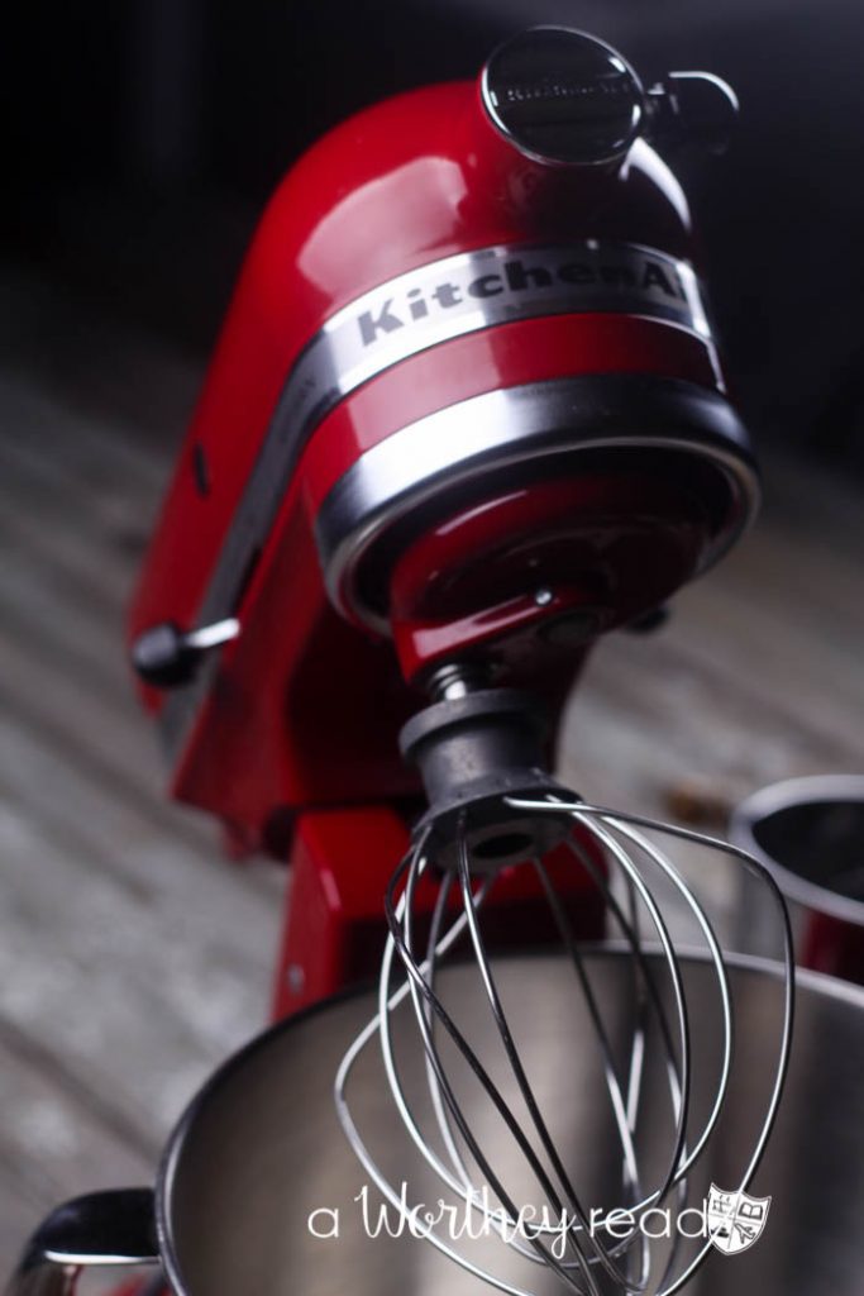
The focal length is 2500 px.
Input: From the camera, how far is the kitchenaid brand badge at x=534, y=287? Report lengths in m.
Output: ~0.692 m
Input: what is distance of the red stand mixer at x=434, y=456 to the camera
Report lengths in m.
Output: ~0.677 m
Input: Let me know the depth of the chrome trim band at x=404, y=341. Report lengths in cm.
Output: ~70.0 cm
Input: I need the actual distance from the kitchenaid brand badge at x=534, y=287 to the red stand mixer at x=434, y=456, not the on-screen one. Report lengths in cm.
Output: ~5.7 cm
